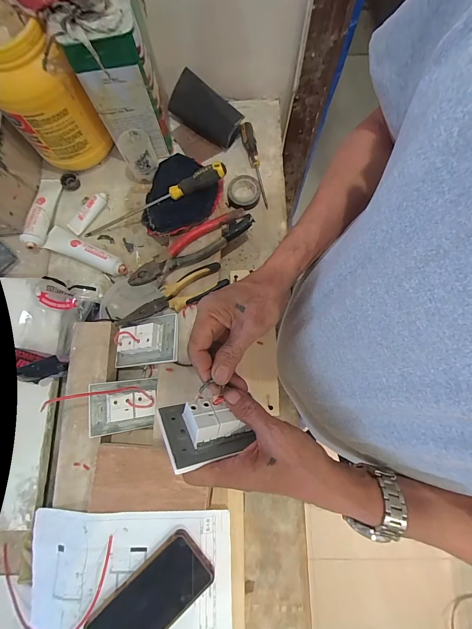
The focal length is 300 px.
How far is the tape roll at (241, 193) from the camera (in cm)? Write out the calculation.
Opposite edges: (245, 175), (245, 210)
Actual size across the view ≈ 7.0 cm
Size in pixels = 210 - 175 = 35 px
Depth = focal length · actual size / size in pixels = 300 · 7.0 / 35 = 60.0 cm
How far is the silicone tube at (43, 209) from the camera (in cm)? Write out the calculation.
Opposite edges: (53, 179), (29, 248)
Actual size across the view ≈ 14.2 cm
Size in pixels = √((53 - 29)² + (248 - 179)²) = 73 px
Depth = focal length · actual size / size in pixels = 300 · 14.2 / 73 = 58.4 cm
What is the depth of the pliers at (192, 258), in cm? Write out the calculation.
Opposite edges: (138, 286), (244, 213)
Actual size across the view ≈ 22.0 cm
Size in pixels = √((244 - 138)² + (286 - 213)²) = 129 px
Depth = focal length · actual size / size in pixels = 300 · 22.0 / 129 = 51.2 cm
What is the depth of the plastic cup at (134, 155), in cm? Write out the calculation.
Opposite edges: (125, 131), (150, 182)
Actual size across the view ≈ 11.0 cm
Size in pixels = √((150 - 125)² + (182 - 131)²) = 57 px
Depth = focal length · actual size / size in pixels = 300 · 11.0 / 57 = 57.9 cm
